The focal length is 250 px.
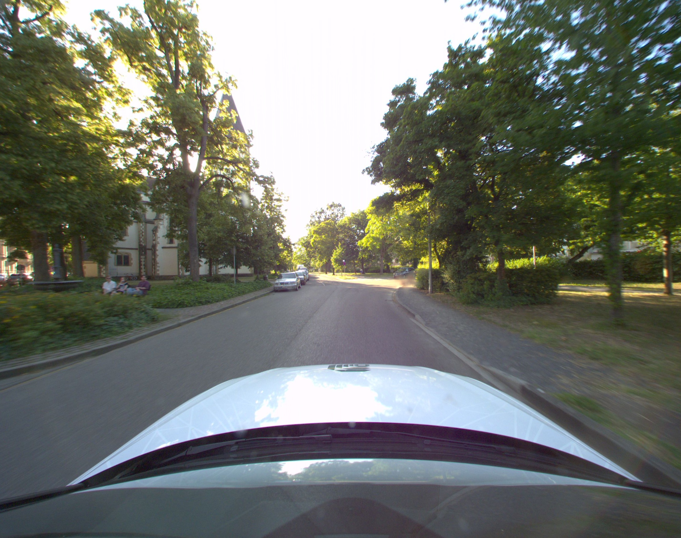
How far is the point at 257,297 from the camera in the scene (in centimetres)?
1499

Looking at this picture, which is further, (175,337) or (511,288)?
(511,288)

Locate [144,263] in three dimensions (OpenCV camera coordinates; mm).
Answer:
(-31466, -689, 39849)

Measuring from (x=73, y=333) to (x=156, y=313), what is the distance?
1979mm

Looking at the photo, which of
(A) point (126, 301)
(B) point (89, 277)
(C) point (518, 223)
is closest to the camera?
(A) point (126, 301)

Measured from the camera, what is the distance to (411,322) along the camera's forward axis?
7.49 metres

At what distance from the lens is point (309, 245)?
69788mm

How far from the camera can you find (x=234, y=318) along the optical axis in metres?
8.34

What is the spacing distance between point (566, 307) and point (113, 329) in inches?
495

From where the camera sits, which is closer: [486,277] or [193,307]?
[486,277]

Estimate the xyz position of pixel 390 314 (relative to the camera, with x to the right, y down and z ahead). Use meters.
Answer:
(1.58, 1.61, 8.90)

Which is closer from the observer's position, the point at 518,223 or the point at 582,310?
the point at 582,310

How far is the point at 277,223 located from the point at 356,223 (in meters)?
23.5

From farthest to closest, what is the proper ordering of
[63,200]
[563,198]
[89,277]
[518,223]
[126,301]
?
[89,277], [63,200], [518,223], [563,198], [126,301]

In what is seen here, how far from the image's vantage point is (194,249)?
14.5 meters

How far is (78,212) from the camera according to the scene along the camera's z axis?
35.0ft

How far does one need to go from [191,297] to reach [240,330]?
612 centimetres

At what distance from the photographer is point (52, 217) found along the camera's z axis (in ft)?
33.0

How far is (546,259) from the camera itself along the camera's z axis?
21781 mm

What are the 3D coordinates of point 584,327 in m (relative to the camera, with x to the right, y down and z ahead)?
(4.98, 1.24, 5.29)

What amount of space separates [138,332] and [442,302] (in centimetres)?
1000

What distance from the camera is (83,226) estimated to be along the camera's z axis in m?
16.2

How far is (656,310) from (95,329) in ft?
48.8
